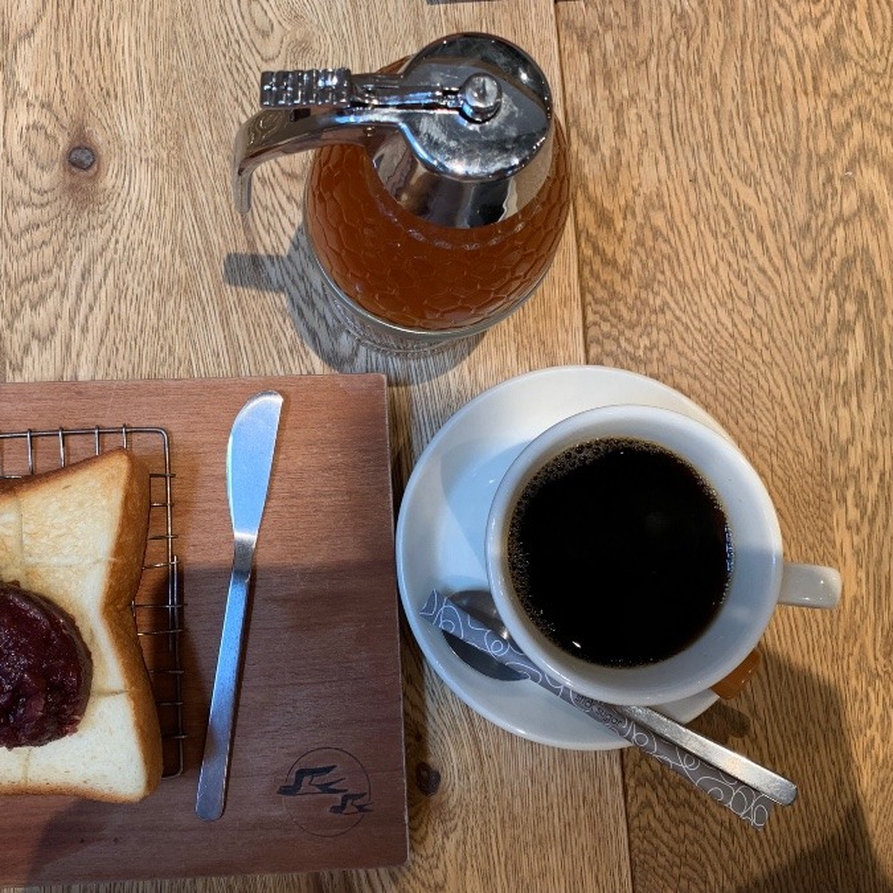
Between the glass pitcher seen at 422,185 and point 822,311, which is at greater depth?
Point 822,311.
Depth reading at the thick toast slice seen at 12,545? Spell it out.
Forty-two centimetres.
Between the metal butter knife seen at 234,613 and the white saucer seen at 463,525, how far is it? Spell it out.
Nine centimetres.
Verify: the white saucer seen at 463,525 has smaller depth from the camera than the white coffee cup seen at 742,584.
No.
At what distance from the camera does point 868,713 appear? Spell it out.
Forty-five centimetres.
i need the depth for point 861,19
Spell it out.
Forty-eight centimetres.
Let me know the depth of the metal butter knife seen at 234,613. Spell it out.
Forty-three centimetres.
